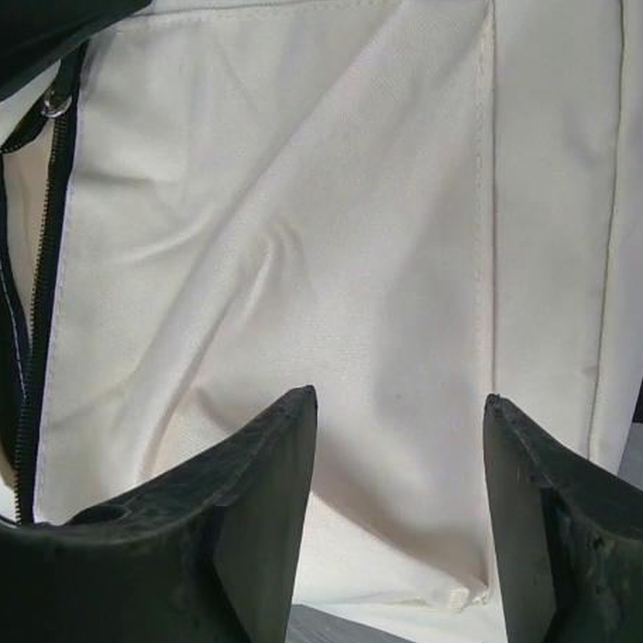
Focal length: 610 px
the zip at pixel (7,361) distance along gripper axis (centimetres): 6.3
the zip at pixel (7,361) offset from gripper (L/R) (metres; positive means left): 0.156
